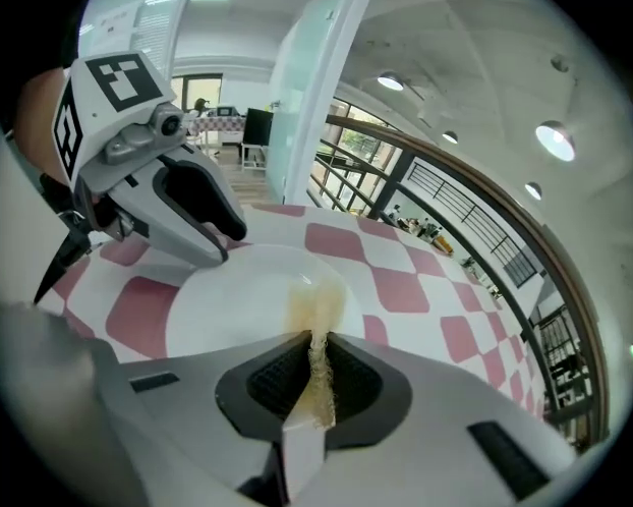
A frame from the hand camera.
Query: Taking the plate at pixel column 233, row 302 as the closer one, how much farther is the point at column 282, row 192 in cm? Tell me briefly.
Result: Something like 114.0 cm.
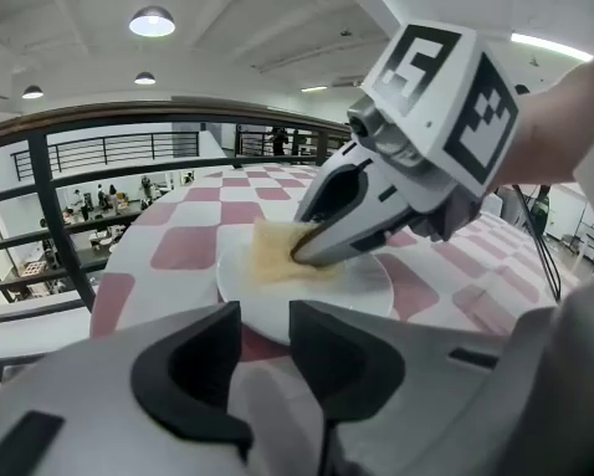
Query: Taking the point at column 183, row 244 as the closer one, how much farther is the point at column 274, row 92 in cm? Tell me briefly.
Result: Something like 497.6 cm.
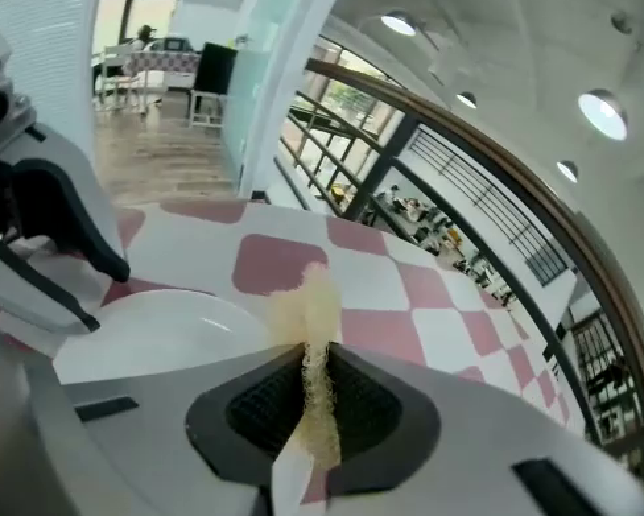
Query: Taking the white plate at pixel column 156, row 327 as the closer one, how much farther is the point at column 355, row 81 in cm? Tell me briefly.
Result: Something like 55.6 cm.
